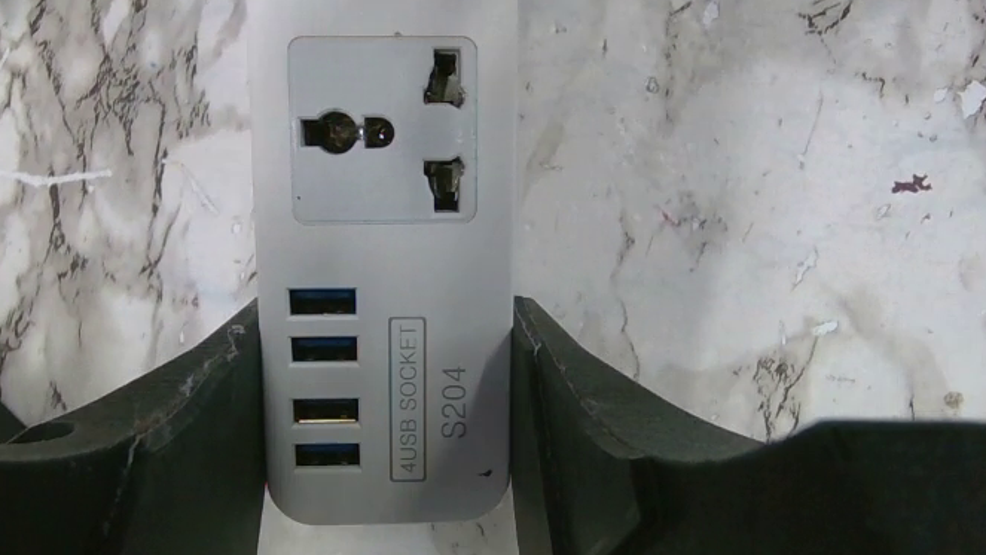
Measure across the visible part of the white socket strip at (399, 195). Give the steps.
Actual span ≈ 4.8 cm
Edges: (255, 195), (513, 195)
Span in pixels = 513 - 255 = 258 px
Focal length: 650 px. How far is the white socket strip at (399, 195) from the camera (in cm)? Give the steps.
Distance from the camera = focal length * actual span / span in pixels = 650 * 4.8 / 258 = 12.1 cm
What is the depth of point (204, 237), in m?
0.164
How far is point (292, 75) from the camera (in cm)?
11.5
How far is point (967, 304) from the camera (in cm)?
15.6
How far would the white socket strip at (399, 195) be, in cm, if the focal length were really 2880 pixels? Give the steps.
Distance from the camera = focal length * actual span / span in pixels = 2880 * 4.8 / 258 = 53.6 cm
